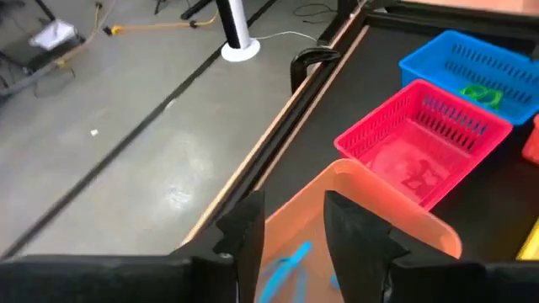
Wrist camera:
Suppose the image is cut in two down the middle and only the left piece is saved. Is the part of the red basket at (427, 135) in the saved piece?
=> no
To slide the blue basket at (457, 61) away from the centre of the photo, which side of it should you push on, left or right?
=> left
